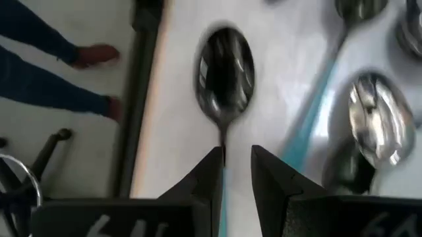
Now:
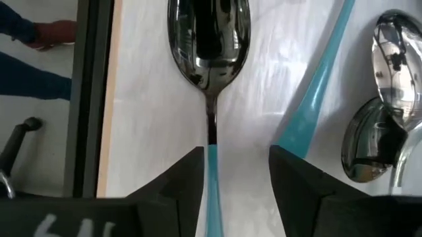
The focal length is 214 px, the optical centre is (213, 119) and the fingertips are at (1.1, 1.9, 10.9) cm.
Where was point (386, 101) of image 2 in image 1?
[360, 139]
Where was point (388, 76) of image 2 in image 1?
[363, 120]
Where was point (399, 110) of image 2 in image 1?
[372, 149]
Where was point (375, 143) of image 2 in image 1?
[351, 171]
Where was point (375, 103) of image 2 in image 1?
[353, 140]
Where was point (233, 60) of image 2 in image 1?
[241, 102]
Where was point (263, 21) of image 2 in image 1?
[267, 70]
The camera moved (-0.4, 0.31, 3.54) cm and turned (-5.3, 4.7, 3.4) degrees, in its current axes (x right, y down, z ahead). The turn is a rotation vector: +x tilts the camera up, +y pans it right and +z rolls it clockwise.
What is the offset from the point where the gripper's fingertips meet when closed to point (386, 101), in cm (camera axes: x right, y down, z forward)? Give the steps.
Match in image 1: (360, 139)
Lens distortion: small
Corrected for the turn = (360, 139) rotated by (5.3, -4.7, -3.4) degrees = (335, 111)
Shift in x = 335 - 386 = -51 px
Pixels from centre = 335 - 213 = 122 px
Depth = (focal length * move right - pixels from centre * move ahead) / shift = (214 * (-0.4) - 122 * 3.54) / (-51) = (-85.6 - 431.88) / (-51) = -517.48 / (-51) = 10.1 cm
Right of the camera: about 8.3 cm
Down from the camera: about -0.9 cm
From the fingertips = (right, down, depth) - fingertips = (8.3, -0.9, 10.1) - (1.1, 1.9, 10.9) = (7.2, -2.8, -0.8) cm
Between the fingers? no
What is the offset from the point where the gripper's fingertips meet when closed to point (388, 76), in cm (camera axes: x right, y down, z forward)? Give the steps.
Match in image 1: (363, 120)
Lens distortion: small
Corrected for the turn = (363, 120) rotated by (5.3, -4.7, -3.4) degrees = (338, 93)
Shift in x = 338 - 388 = -50 px
Pixels from centre = 338 - 213 = 125 px
Depth = (focal length * move right - pixels from centre * move ahead) / shift = (214 * (-0.4) - 125 * 3.54) / (-50) = (-85.6 - 442.5) / (-50) = -528.1 / (-50) = 10.6 cm
Right of the camera = (x - centre x) * depth / focal length = (388 - 213) * 10.6 / 214 = 8.7 cm
Down from the camera = (y - centre y) * depth / focal length = (76 - 119) * 10.6 / 214 = -2.1 cm
From the fingertips = (right, down, depth) - fingertips = (8.7, -2.1, 10.6) - (1.1, 1.9, 10.9) = (7.6, -4.0, -0.3) cm
Between the fingers? no
